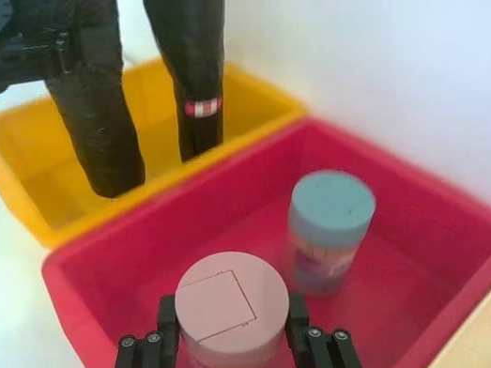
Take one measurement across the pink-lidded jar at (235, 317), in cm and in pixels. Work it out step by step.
Real size ≈ 4.3 cm
Edge pixels: (177, 317), (285, 317)
Size in pixels = 285 − 177 = 108 px
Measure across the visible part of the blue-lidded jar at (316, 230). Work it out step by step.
Real size ≈ 4.3 cm
Edge pixels: (289, 220), (358, 245)
Size in pixels = √((358 − 289)² + (245 − 220)²) = 73 px
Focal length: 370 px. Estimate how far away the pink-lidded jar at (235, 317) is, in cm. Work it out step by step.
Depth = focal length × real size ÷ size in pixels = 370 × 4.3 ÷ 108 = 14.7 cm
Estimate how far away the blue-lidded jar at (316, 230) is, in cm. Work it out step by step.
Depth = focal length × real size ÷ size in pixels = 370 × 4.3 ÷ 73 = 21.8 cm
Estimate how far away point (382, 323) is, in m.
0.252
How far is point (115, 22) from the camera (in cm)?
20.9
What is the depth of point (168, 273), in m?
0.286
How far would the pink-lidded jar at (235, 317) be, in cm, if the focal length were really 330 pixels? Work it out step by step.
Depth = focal length × real size ÷ size in pixels = 330 × 4.3 ÷ 108 = 13.1 cm
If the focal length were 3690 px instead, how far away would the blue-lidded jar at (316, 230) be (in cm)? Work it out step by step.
Depth = focal length × real size ÷ size in pixels = 3690 × 4.3 ÷ 73 = 217.4 cm
